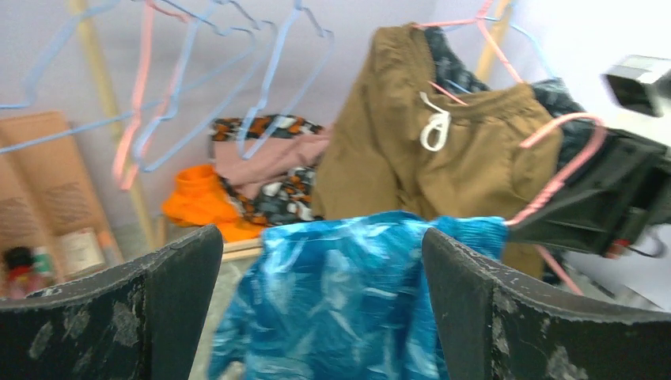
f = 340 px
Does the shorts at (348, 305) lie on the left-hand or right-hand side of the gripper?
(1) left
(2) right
2
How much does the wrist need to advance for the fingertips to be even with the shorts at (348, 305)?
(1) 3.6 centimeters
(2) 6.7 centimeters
1
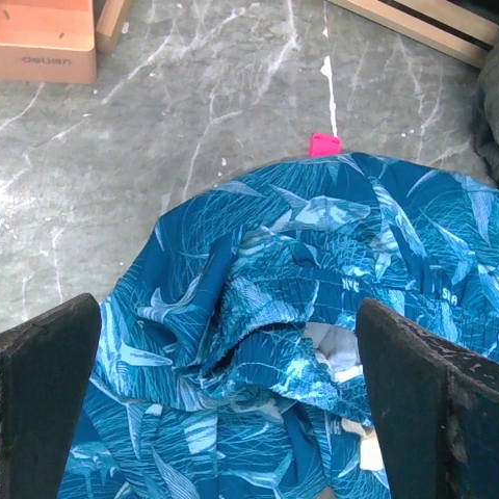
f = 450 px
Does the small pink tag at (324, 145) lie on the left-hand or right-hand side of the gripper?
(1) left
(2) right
2
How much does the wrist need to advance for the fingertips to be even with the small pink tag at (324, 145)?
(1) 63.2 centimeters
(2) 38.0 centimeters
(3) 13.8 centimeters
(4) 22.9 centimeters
4
